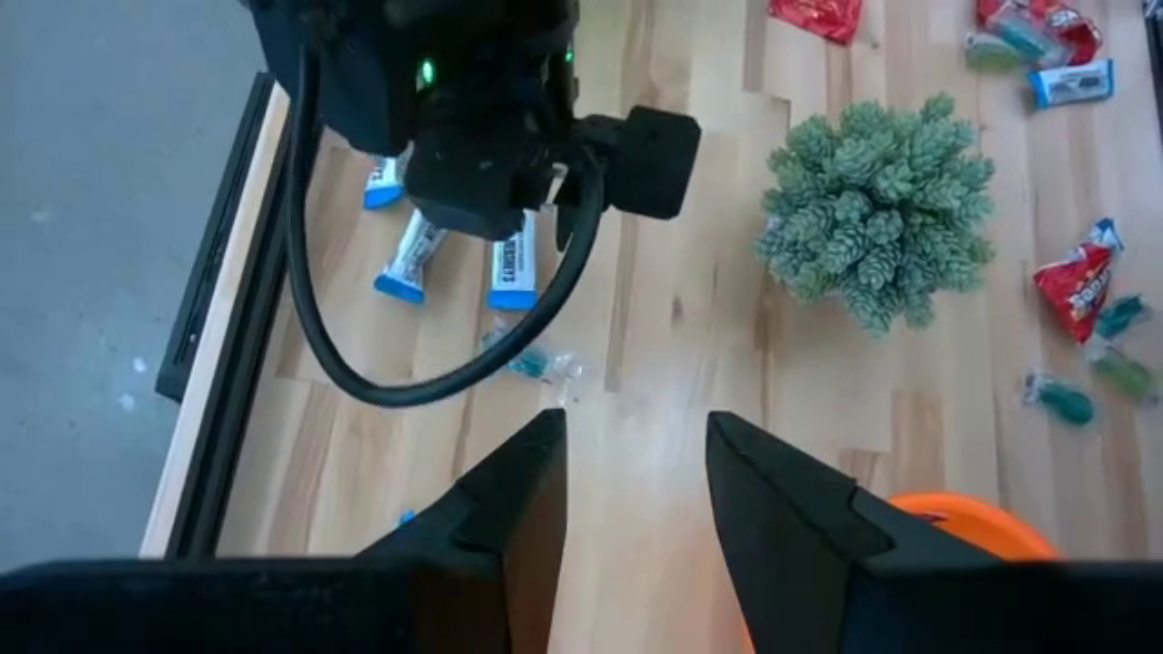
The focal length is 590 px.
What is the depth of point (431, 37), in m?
0.198
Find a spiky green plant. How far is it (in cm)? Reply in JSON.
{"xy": [878, 206], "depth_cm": 34.8}
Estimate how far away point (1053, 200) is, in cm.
50.6
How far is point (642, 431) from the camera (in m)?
0.412
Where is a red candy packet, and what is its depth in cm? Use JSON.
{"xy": [1073, 280], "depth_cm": 45.7}
